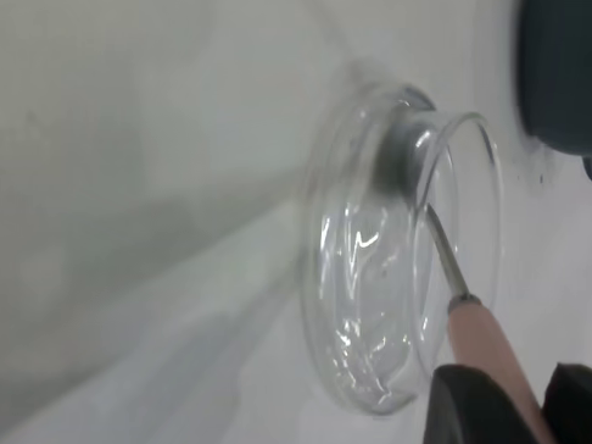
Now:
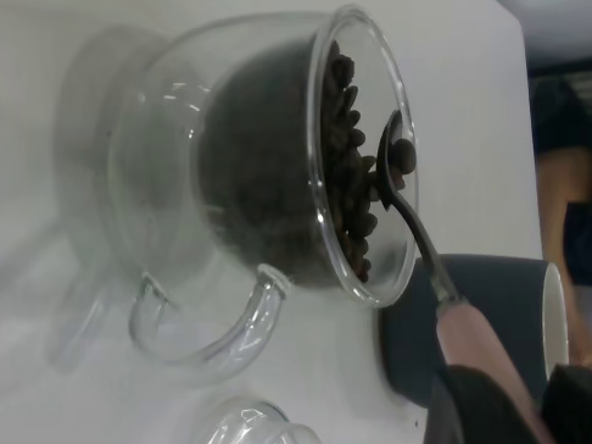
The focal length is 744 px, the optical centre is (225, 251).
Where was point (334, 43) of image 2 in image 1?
out of view
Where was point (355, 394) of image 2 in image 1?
[490, 122]
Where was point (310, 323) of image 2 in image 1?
[448, 5]
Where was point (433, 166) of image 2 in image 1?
out of view
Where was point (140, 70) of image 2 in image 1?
out of view
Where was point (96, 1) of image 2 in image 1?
out of view
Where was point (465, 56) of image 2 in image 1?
out of view
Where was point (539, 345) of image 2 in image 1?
out of view
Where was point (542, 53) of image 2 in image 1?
out of view
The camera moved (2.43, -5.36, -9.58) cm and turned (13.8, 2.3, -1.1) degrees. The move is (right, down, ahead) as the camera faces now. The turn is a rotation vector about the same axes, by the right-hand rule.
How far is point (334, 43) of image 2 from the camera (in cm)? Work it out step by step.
Same point in image 1: out of view, so can't triangulate
Depth by eye ≈ 21.9 cm
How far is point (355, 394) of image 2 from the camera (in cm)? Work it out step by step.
Same point in image 1: (490, 122)
Lens distortion: small
Without the rotation = (490, 122) rotated by (-13.8, -2.3, 1.1) degrees = (455, 308)
Shift in x = 455 − 355 = 100 px
Pixels from centre = 455 − 225 = 230 px
Depth = (focal length × move right − pixels from centre × move ahead) ÷ shift = (744 × 2.43 − 230 × (-9.58)) ÷ 100 = (1807.92 − (-2203.4)) ÷ 100 = 4011.32 ÷ 100 = 40.1 cm
